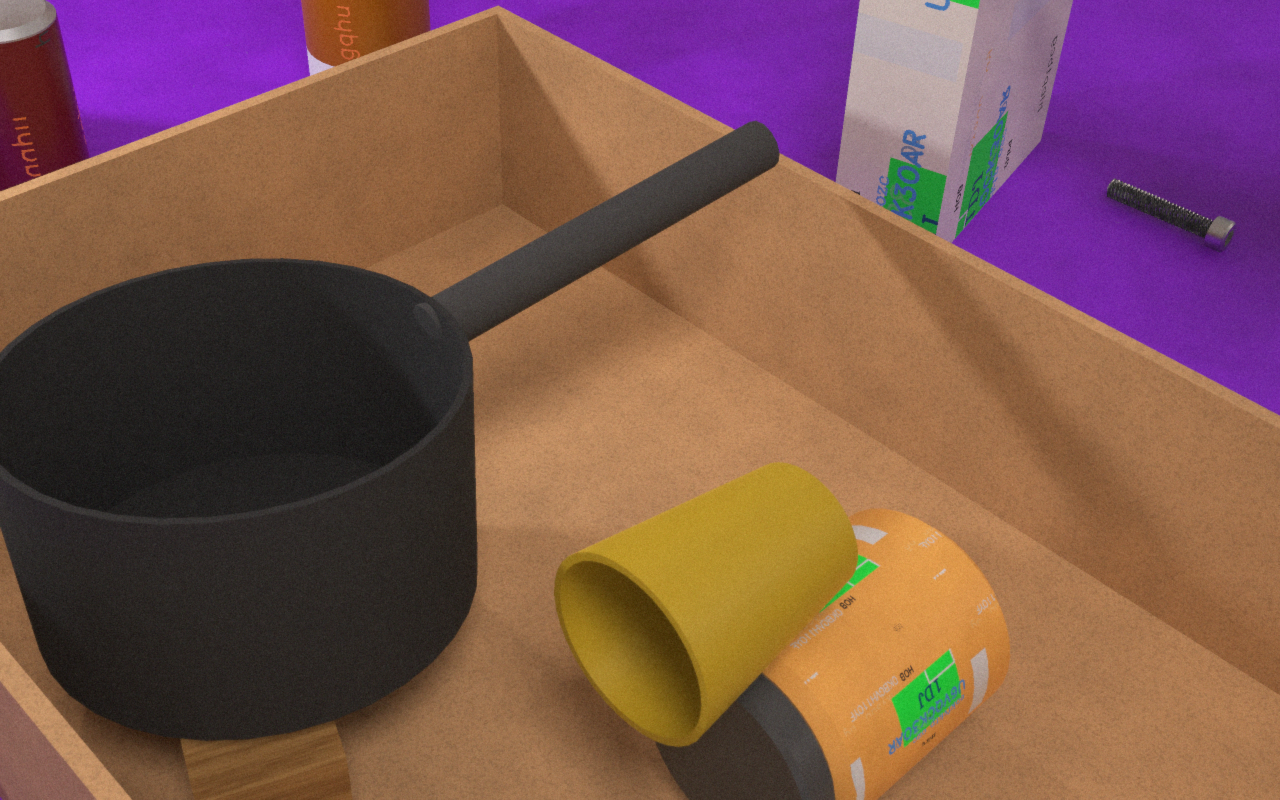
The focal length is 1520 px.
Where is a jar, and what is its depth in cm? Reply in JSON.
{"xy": [860, 678], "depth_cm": 50.9}
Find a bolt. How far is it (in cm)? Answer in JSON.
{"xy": [1175, 215], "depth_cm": 86.5}
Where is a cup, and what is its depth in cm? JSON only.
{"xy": [713, 591], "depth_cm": 45.5}
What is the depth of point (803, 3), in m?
1.087
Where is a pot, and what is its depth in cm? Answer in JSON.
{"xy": [265, 431], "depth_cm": 64.0}
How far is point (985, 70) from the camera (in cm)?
78.7
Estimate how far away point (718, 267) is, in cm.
75.1
